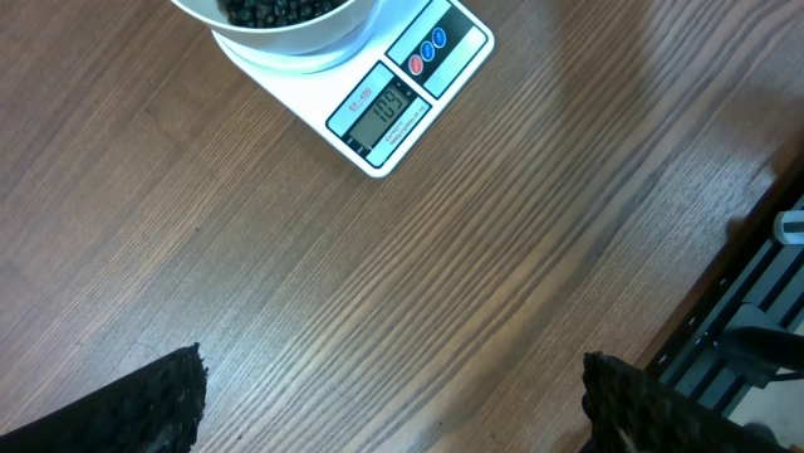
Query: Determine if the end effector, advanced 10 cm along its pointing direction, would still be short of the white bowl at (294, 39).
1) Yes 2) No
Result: 1)
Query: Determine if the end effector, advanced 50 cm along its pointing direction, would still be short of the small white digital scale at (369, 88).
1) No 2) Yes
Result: 1)
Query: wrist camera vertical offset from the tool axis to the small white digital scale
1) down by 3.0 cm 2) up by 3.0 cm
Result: 2)
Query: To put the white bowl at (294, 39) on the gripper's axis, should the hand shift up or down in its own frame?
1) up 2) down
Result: 1)
